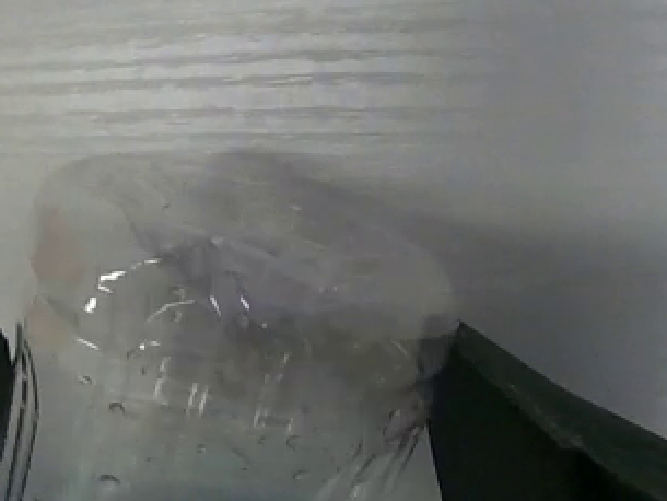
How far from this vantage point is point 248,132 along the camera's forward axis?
6.46 inches

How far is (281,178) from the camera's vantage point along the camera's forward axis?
0.537 feet

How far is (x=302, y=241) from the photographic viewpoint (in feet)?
0.518

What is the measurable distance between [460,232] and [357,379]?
3.2 cm

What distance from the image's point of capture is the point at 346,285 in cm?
15.7

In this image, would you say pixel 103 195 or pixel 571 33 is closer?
pixel 571 33

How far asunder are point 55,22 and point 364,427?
101 mm

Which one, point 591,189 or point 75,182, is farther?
point 75,182

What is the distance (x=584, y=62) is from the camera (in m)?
0.147

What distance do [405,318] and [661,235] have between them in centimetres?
4.5

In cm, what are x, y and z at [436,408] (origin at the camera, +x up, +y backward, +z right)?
(-2.5, -14.3, 1.6)

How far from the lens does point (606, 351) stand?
154 millimetres

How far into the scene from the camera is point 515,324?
0.516 ft

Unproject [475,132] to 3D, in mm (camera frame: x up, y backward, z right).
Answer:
(21, -154, 24)

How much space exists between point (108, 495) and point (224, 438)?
2.7 cm

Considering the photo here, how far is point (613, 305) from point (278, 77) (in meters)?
0.071

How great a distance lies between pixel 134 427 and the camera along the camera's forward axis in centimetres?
16.6

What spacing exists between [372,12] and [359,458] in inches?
3.23

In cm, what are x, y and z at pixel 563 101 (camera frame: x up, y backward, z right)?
(2.5, -14.9, 3.8)

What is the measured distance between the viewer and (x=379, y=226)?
160 millimetres
